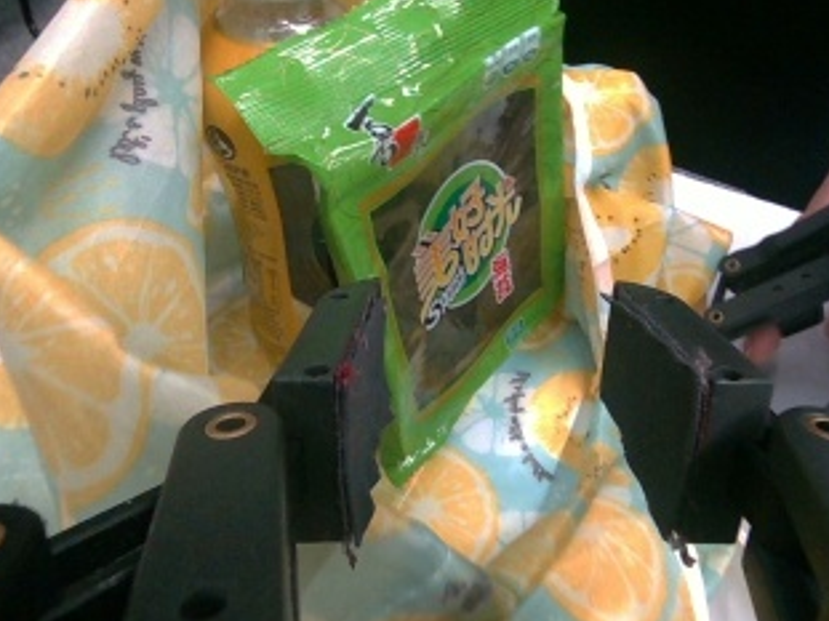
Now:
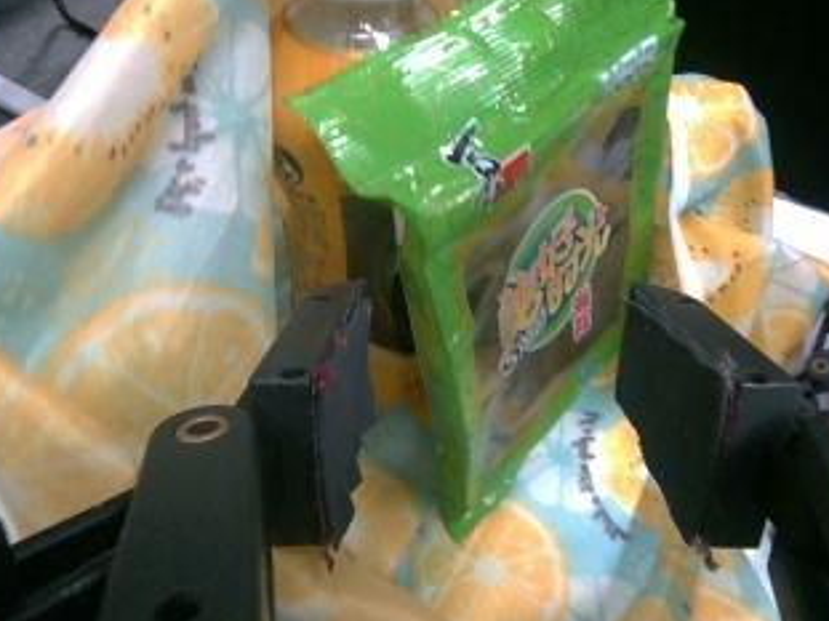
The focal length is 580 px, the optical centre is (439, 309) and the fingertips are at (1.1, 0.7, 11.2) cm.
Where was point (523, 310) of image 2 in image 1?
[440, 268]
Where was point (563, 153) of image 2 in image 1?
[460, 126]
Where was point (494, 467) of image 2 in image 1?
[427, 416]
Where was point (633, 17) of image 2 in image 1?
[518, 11]
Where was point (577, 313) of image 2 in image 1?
[497, 276]
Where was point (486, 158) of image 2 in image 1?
[381, 125]
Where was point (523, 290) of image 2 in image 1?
[438, 249]
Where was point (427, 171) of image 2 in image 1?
[330, 136]
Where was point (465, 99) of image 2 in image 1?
[364, 79]
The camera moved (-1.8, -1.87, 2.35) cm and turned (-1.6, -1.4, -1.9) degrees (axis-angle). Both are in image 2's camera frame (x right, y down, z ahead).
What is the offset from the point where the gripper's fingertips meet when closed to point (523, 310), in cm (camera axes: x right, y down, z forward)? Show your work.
Match in image 1: (440, 268)
Lens distortion: small
With the camera's turn undone = (440, 268) rotated by (1.6, 1.4, 1.9) degrees = (456, 252)
Disparity in x = 456 − 523 = -67 px
Pixels from centre = 456 − 439 = 17 px
Depth = (focal length × move right − pixels from centre × move ahead) ÷ disparity = (580 × (-1.8) − 17 × 2.35) ÷ (-67) = (-1044 − 39.95) ÷ (-67) = -1083.95 ÷ (-67) = 16.2 cm
Right of the camera = (x − centre x) × depth ÷ focal length = (523 − 439) × 16.2 ÷ 580 = 2.3 cm
Down from the camera = (y − centre y) × depth ÷ focal length = (310 − 309) × 16.2 ÷ 580 = 0.0 cm
From the fingertips = (right, down, depth) − fingertips = (2.3, 0.0, 16.2) − (1.1, 0.7, 11.2) = (1.2, -0.7, 5.0) cm
Would closing now pinch that exact spot? no
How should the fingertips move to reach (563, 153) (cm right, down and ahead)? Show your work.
Match in image 1: (460, 126)
Lens distortion: small
With the camera's turn undone = (460, 126) rotated by (1.6, 1.4, 1.9) degrees = (481, 109)
Disparity in x = 481 − 563 = -82 px
Pixels from centre = 481 − 439 = 42 px
Depth = (focal length × move right − pixels from centre × move ahead) ÷ disparity = (580 × (-1.8) − 42 × 2.35) ÷ (-82) = (-1044 − 98.7) ÷ (-82) = -1142.7 ÷ (-82) = 13.9 cm
Right of the camera = (x − centre x) × depth ÷ focal length = (563 − 439) × 13.9 ÷ 580 = 3.0 cm
Down from the camera = (y − centre y) × depth ÷ focal length = (153 − 309) × 13.9 ÷ 580 = -3.7 cm
From the fingertips = (right, down, depth) − fingertips = (3.0, -3.7, 13.9) − (1.1, 0.7, 11.2) = (1.9, -4.4, 2.7) cm
Would closing now pinch that exact spot? no
